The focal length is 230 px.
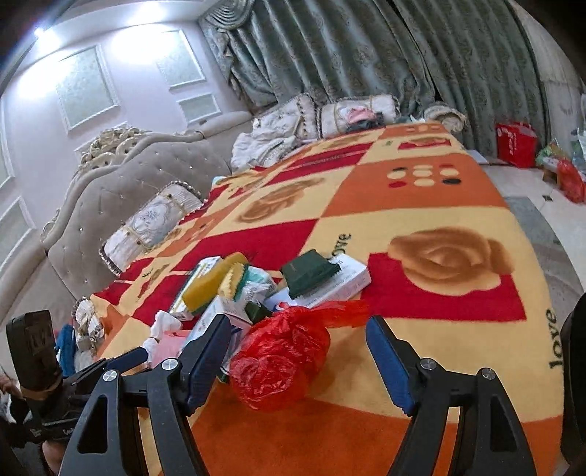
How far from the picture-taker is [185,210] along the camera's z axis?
1.087 m

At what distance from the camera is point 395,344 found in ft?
0.281

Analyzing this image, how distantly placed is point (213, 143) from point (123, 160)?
2.534 ft

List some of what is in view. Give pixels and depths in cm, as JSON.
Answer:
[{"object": "dark green packet", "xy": [311, 273], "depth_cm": 21.1}, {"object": "white box", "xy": [348, 280], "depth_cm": 20.5}, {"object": "red plastic bag", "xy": [282, 359], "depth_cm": 13.5}, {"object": "padded headboard", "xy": [121, 190], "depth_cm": 97.5}]

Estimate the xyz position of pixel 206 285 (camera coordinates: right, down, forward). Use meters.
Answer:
(-0.089, 0.025, 0.216)

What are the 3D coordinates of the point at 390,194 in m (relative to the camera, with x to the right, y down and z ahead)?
(0.160, -0.109, 0.339)

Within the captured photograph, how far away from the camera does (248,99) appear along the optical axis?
1946 millimetres

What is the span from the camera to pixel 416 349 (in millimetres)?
143

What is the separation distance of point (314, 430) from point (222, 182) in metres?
1.182

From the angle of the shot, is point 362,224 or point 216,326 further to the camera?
point 362,224

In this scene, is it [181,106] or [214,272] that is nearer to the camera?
[214,272]

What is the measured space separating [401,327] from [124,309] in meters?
0.715

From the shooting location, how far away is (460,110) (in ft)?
3.810

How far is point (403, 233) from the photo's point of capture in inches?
10.04

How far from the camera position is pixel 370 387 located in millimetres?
137

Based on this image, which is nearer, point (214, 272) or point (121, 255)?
point (214, 272)

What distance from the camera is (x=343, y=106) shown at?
55.23 inches

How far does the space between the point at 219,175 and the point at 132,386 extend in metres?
1.714
